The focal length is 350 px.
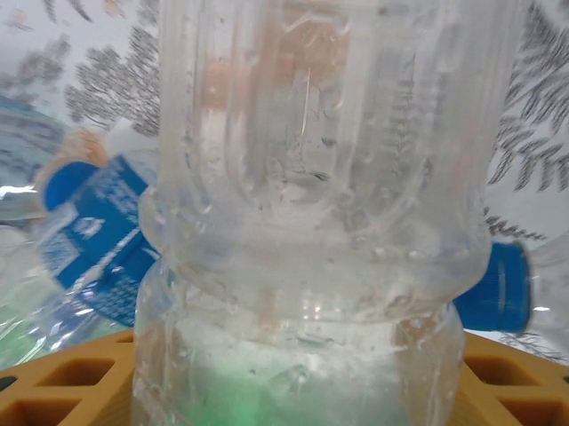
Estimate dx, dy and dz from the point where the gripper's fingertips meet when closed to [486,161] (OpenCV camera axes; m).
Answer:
(0.080, -0.055, 0.046)

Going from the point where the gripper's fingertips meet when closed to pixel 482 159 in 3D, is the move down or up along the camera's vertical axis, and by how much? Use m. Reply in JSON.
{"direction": "up", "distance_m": 0.055}

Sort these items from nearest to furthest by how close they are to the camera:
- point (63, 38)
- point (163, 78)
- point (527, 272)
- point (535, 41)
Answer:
point (527, 272) → point (535, 41) → point (163, 78) → point (63, 38)

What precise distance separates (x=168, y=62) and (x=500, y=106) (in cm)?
15.4

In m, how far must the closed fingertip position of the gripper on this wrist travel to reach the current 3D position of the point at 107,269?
0.07

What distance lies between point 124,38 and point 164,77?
0.04 meters

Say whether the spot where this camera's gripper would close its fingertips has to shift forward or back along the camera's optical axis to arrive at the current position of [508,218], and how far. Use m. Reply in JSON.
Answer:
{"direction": "forward", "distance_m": 0.045}

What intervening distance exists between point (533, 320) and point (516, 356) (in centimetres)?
8.4

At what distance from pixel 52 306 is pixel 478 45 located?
0.24 m

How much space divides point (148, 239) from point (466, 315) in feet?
0.35

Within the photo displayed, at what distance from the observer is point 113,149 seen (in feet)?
0.66

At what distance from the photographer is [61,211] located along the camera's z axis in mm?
129

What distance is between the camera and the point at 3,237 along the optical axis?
0.615ft

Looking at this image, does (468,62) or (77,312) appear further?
(77,312)

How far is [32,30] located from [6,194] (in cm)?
11.0

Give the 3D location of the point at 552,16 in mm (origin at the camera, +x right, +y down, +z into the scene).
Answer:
(100, -74, 131)

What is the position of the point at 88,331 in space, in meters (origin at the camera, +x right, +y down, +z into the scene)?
(-0.105, 0.063, 0.184)

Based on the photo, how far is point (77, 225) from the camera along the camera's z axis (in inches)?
4.84

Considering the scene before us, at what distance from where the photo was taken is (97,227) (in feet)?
0.40

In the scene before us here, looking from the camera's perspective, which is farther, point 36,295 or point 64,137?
point 64,137

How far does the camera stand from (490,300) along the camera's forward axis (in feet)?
0.35

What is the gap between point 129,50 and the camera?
19.3 cm

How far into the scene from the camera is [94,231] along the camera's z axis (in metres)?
0.12

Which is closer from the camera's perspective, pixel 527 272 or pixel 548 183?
pixel 527 272

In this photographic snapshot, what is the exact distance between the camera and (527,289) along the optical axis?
0.341 ft

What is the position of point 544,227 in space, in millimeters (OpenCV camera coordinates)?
(101, 6, 135)

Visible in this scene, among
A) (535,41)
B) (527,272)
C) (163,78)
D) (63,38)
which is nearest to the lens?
(527,272)
